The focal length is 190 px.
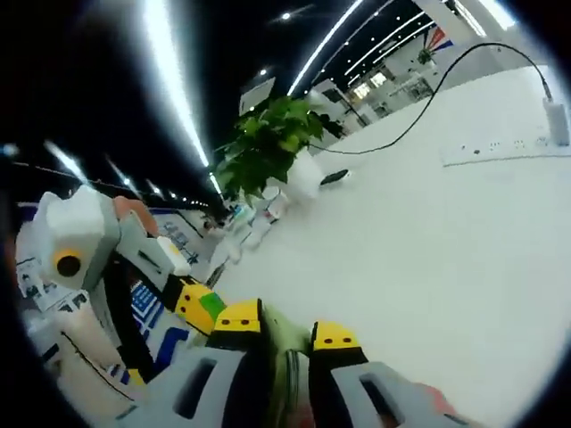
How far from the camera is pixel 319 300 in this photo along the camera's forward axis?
204mm

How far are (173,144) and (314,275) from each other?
160.14 inches

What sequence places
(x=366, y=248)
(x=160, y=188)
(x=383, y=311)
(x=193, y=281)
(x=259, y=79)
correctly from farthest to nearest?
(x=160, y=188) → (x=259, y=79) → (x=366, y=248) → (x=383, y=311) → (x=193, y=281)

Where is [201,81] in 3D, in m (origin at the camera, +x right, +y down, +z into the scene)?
(-1.506, -2.184, 2.099)

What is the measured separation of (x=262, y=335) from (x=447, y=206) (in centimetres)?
21.0

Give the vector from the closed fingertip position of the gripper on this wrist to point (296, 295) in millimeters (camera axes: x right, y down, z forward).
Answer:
(-11, 47, 114)

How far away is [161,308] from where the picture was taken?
1.65 m

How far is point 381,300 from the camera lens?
0.475 ft

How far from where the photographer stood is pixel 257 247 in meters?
0.57

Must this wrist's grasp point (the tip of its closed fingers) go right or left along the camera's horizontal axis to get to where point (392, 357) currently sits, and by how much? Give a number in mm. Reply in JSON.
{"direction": "right", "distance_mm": 56}

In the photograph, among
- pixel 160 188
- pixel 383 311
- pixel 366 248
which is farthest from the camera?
pixel 160 188

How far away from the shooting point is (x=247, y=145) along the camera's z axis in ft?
1.50

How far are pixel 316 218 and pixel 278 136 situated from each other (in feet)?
0.72

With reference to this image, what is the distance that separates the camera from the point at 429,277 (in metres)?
0.12

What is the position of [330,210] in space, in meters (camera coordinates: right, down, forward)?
(0.072, -0.019, 0.395)

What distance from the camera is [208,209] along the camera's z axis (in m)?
5.54

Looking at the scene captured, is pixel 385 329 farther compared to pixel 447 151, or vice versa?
pixel 447 151

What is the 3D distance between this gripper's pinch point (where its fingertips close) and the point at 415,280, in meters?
0.09

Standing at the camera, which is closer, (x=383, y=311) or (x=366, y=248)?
(x=383, y=311)

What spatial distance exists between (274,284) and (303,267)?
0.06 meters

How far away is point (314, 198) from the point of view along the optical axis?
1.806ft

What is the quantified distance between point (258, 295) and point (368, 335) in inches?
9.19

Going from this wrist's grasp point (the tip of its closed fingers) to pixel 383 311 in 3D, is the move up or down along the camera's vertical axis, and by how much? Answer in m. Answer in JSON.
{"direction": "down", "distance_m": 0.022}

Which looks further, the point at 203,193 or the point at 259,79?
the point at 203,193

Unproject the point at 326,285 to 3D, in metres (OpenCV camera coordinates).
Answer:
(0.036, 0.080, 0.217)

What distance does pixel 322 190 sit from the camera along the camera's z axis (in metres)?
0.56

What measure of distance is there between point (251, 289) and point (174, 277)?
28.2cm
